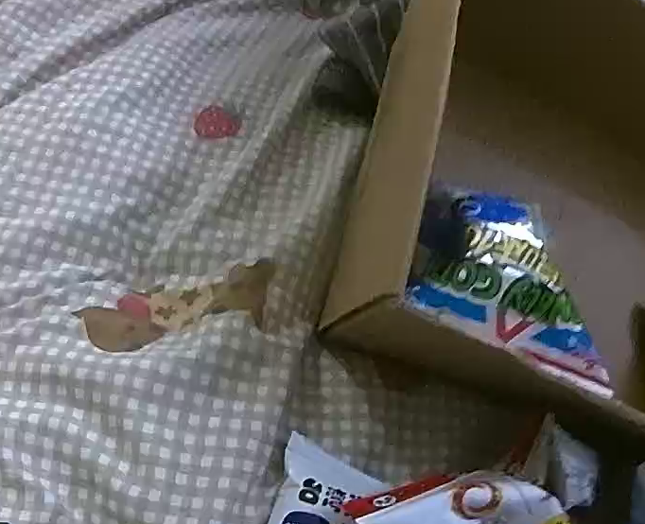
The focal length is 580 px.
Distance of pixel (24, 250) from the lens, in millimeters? 212
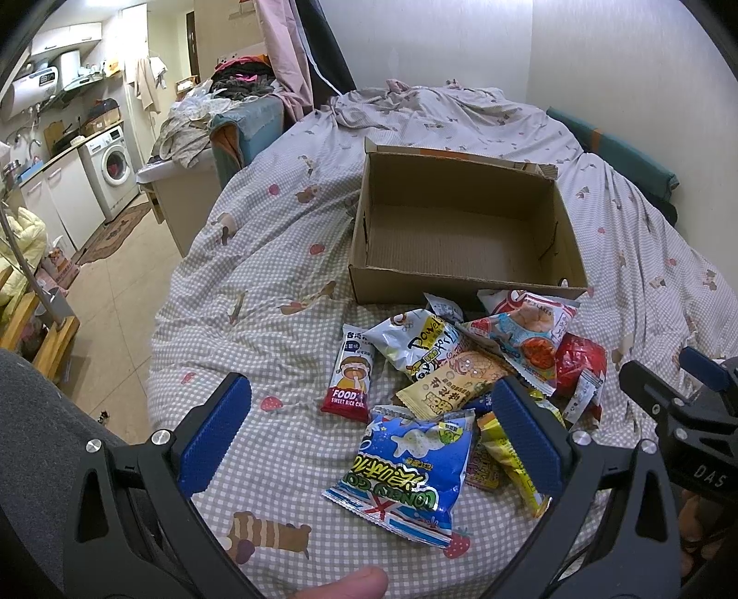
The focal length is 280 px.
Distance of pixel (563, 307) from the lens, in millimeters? 231
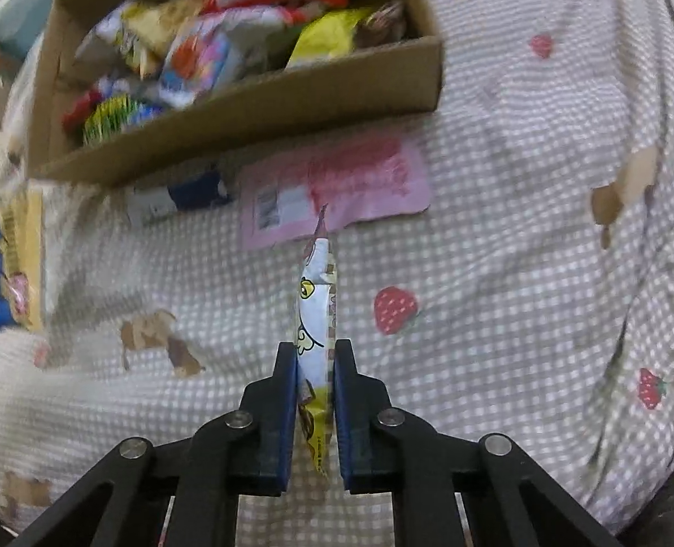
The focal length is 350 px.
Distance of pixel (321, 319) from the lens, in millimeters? 119
